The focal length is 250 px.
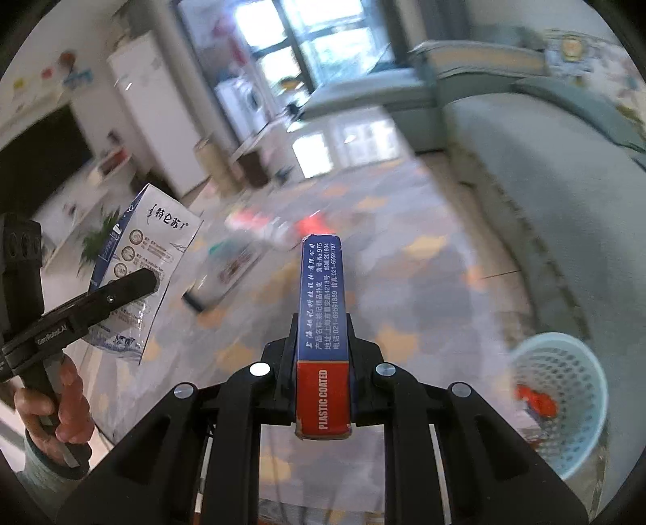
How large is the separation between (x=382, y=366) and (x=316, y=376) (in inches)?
0.92

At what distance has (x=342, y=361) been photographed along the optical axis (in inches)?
3.33

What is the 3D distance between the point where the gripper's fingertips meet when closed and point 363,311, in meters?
0.167

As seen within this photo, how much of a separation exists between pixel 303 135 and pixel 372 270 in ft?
2.472

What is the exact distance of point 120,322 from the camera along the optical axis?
13.1 centimetres

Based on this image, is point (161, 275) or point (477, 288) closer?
point (161, 275)

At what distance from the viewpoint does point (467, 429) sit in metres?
0.048

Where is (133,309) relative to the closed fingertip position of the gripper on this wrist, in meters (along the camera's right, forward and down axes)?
(-0.137, 0.008, -0.003)

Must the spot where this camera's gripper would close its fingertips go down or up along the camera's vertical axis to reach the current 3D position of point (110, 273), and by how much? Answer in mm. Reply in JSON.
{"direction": "up", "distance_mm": 29}

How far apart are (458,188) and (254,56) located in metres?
3.627

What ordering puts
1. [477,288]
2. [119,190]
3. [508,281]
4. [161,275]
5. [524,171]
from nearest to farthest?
[161,275] → [477,288] → [524,171] → [508,281] → [119,190]

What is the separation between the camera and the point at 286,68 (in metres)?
2.824

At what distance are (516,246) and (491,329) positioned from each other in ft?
1.849

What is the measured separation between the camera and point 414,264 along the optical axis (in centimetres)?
30.9

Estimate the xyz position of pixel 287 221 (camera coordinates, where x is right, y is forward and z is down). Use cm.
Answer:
(-7.0, 46.9, -7.8)

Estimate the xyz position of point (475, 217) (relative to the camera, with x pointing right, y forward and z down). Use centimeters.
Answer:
(59.7, 83.9, -17.6)

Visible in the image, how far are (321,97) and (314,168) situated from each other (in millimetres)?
927

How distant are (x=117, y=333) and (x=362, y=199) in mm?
418

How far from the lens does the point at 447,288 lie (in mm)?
268

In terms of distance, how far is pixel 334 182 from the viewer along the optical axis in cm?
51.9

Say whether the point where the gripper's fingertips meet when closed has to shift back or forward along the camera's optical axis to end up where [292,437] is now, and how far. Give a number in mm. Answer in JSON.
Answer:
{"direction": "forward", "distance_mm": 77}

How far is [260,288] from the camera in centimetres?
36.9

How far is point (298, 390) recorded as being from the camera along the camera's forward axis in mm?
78

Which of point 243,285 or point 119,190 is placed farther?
point 119,190

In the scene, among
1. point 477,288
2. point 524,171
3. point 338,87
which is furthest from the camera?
point 338,87

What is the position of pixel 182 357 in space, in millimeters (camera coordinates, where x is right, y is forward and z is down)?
(-215, 315, 145)
